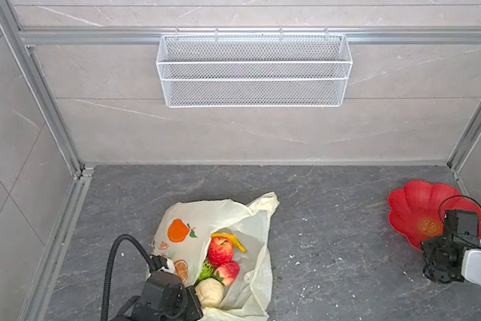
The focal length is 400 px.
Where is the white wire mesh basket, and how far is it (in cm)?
(194, 73), 90.0 cm
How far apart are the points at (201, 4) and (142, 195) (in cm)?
54.1
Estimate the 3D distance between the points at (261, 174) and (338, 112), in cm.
28.5
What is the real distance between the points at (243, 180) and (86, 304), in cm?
54.1
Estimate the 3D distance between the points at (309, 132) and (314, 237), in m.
0.323
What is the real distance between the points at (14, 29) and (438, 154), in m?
1.203
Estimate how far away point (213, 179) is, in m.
1.195
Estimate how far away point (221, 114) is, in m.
1.136
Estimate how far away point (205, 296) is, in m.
0.891
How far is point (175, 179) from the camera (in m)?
1.194
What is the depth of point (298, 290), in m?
0.965
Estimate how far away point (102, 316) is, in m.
0.599
